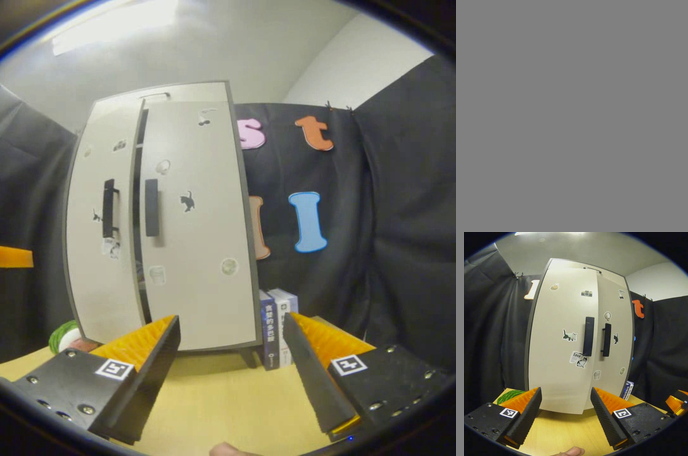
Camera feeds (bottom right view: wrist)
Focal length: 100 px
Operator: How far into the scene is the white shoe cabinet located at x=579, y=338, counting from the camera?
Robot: around 35.2 cm
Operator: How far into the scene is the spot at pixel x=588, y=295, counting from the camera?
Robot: around 35.9 cm
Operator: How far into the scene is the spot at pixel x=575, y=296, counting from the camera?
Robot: around 35.9 cm
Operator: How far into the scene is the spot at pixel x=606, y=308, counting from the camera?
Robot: around 41.6 cm
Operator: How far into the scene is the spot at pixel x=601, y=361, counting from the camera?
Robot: around 40.4 cm
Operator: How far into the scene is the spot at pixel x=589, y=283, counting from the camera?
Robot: around 36.4 cm
